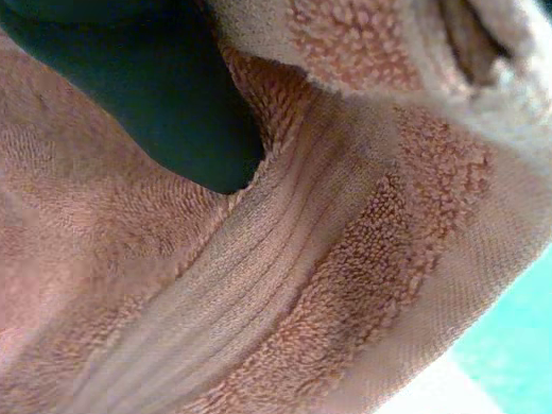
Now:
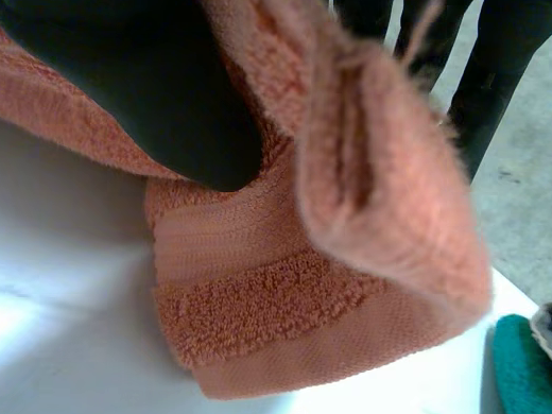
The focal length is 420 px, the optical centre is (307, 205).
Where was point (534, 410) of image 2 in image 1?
out of view
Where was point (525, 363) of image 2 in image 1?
out of view
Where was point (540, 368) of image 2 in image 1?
out of view
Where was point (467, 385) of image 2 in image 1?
out of view
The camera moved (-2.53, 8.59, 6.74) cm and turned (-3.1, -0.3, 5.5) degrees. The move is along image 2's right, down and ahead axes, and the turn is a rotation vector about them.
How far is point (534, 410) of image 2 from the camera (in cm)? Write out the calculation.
Same point in image 1: out of view, so can't triangulate
Depth by eye ≈ 22.6 cm
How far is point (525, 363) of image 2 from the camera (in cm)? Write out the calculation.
Same point in image 1: out of view, so can't triangulate
Depth by eye ≈ 27.7 cm
